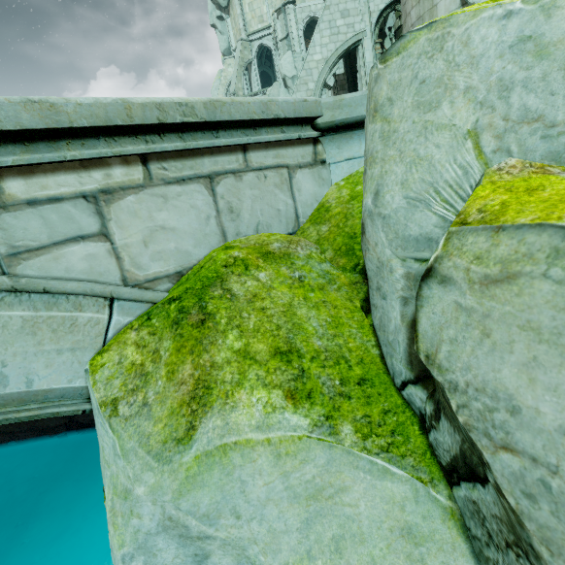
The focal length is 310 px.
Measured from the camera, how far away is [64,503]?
234 inches

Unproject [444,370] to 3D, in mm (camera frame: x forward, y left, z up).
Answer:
(967, -500, -270)

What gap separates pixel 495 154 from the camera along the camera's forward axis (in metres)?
1.17

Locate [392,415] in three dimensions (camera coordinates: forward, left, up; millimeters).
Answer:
(1679, -589, -704)

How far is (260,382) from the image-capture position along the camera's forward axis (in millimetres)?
1685

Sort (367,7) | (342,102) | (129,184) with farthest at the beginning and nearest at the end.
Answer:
(367,7)
(342,102)
(129,184)

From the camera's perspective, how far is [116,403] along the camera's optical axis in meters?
1.69

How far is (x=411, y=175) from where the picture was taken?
1.38 metres

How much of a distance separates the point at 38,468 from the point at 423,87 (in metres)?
9.55

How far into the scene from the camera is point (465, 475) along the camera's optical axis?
4.13 ft

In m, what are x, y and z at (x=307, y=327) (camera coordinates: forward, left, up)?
(1.97, -0.16, -0.28)

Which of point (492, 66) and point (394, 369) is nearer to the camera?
point (492, 66)

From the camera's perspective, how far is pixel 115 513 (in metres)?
1.58

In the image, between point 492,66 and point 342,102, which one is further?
point 342,102

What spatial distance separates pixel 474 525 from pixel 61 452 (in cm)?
885

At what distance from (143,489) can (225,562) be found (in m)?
0.55

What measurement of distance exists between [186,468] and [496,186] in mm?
1744

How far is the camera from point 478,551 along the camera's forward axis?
53.9 inches

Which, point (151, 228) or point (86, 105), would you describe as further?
point (151, 228)

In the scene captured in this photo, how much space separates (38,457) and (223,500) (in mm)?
8383

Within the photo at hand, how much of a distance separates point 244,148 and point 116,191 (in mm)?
1086

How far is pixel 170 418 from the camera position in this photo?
1.62 m

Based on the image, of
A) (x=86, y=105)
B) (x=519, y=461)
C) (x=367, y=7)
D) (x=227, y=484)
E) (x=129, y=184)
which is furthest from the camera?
(x=367, y=7)
